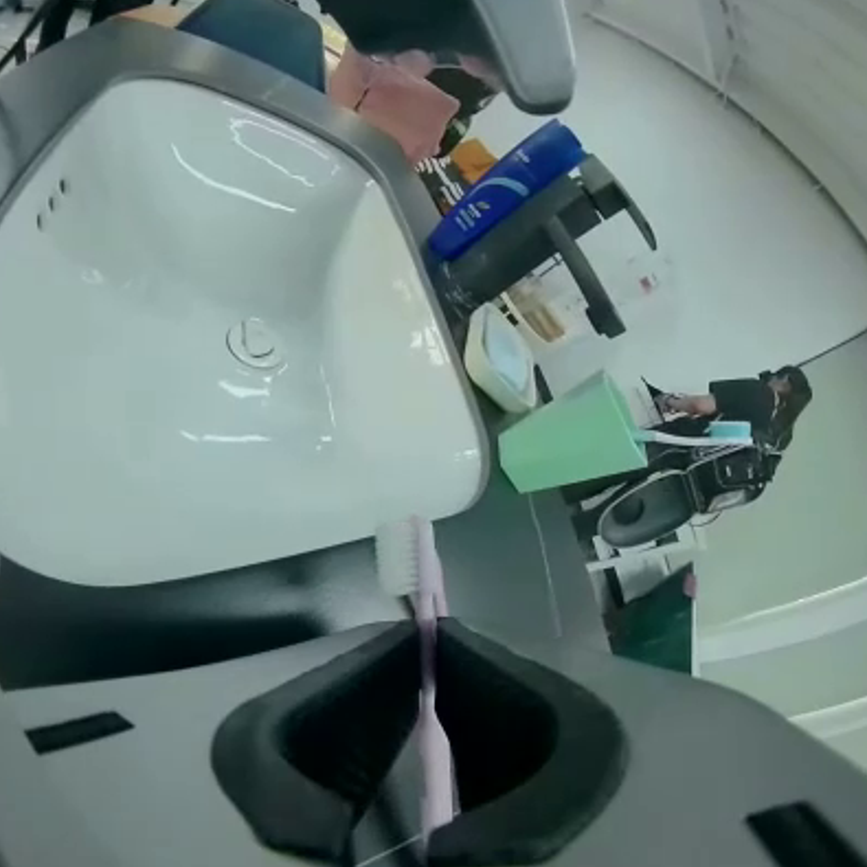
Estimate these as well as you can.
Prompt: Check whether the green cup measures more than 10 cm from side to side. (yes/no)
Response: no

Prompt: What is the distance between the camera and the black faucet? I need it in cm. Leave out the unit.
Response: 23.7

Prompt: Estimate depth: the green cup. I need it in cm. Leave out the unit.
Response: 19.9

